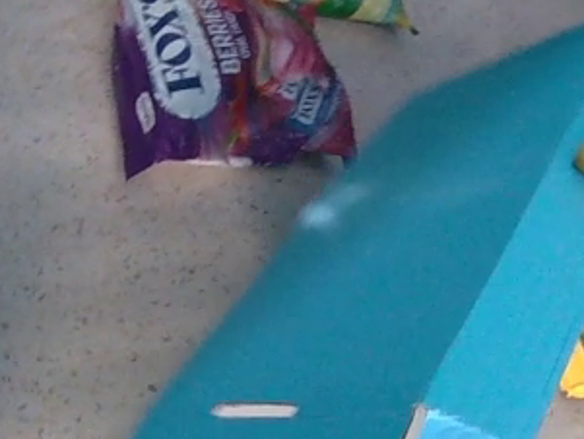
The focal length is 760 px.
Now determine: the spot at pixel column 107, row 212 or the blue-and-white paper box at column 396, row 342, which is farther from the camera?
The spot at pixel column 107, row 212
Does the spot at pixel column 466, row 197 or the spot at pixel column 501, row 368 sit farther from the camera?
The spot at pixel column 466, row 197
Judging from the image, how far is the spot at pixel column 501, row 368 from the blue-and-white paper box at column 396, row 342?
Roughly 1.3 inches
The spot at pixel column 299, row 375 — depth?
Roughly 9.1 inches
